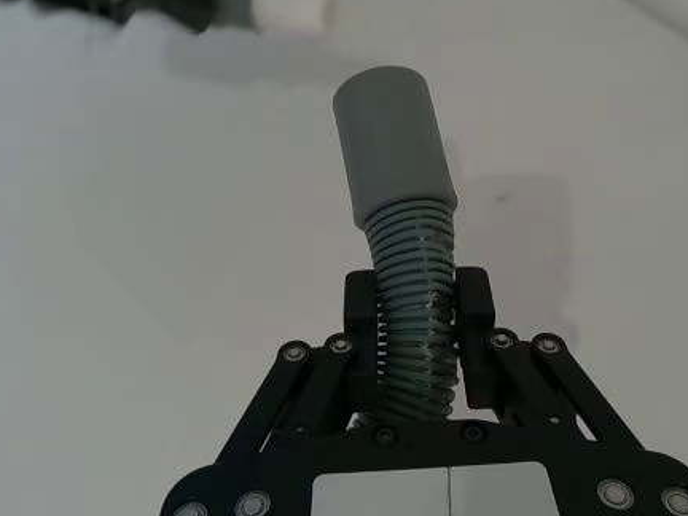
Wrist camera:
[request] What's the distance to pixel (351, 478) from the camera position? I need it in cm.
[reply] That's 11.1 centimetres.
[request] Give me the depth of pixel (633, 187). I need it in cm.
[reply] I'd say 29.4 centimetres.
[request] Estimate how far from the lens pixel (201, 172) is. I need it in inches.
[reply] Its depth is about 13.4 inches.
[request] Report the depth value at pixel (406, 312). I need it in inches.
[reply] Roughly 6.3 inches.
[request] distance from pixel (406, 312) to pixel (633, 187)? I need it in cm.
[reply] I'd say 18.9 centimetres.
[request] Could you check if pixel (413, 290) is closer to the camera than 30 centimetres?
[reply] yes
